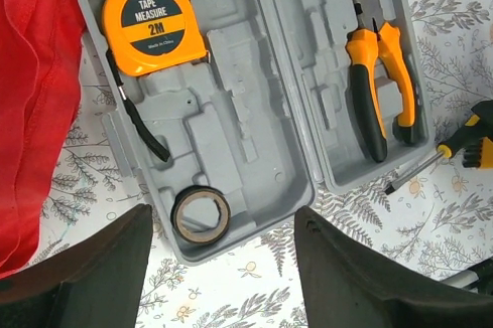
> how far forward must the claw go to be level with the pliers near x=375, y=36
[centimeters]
Approximately 19.3 cm.
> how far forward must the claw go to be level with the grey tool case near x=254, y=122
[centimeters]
Approximately 13.3 cm.
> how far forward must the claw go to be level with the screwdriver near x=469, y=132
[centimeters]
Approximately 17.5 cm.
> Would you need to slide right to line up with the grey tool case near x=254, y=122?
yes
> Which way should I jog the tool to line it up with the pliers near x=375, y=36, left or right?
Pretty sure it's right.
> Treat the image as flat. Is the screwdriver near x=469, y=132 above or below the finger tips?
In the image, the screwdriver near x=469, y=132 is above the finger tips.
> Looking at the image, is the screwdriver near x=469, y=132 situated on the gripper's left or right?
From what I can see, right.
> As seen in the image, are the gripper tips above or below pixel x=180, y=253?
The gripper tips appear above pixel x=180, y=253 in the image.
